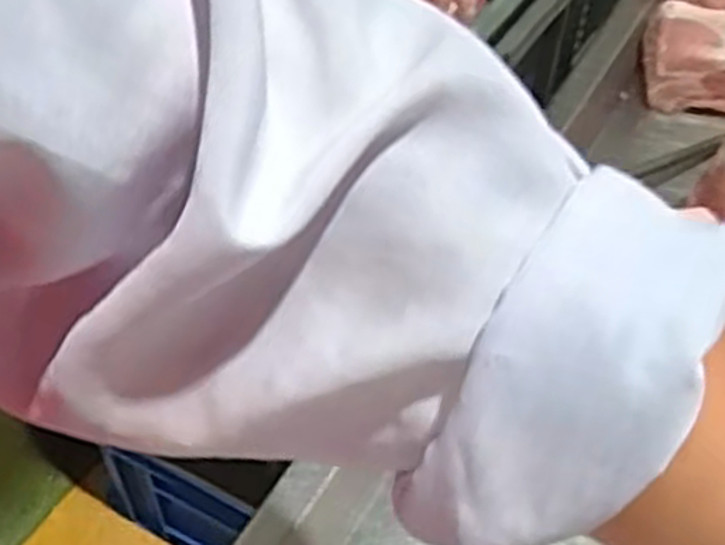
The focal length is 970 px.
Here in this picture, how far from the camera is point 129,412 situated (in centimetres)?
29.8

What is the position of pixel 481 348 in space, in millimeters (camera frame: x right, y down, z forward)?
(31, 19, 245)

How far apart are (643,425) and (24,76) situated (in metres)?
0.163

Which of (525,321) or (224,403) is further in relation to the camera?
(224,403)

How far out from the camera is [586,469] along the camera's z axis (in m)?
0.236

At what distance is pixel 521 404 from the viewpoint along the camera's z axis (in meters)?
0.239

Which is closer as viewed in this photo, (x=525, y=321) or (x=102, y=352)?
(x=525, y=321)

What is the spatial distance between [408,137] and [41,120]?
91 mm

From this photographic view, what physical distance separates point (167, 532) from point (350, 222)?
1.268 m

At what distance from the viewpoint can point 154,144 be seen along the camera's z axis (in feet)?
0.835

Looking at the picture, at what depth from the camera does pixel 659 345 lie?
229mm

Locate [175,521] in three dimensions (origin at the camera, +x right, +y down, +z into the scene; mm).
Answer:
(-269, 360, 1392)

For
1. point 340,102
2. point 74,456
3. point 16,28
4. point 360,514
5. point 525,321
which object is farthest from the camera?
point 74,456

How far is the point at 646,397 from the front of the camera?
8.99 inches

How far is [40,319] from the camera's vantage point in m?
0.318

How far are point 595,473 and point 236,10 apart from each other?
0.471 feet

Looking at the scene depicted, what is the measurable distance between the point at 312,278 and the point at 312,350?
0.020 meters

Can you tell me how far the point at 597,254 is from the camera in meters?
0.242

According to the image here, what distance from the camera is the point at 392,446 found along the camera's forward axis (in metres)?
0.289

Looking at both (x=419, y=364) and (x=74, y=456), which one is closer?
(x=419, y=364)

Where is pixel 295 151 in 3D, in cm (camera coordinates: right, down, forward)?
(-1.7, -3.2, 26.2)

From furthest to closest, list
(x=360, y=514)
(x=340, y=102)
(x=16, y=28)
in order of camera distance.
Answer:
(x=360, y=514) → (x=340, y=102) → (x=16, y=28)

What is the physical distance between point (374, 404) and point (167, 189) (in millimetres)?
82
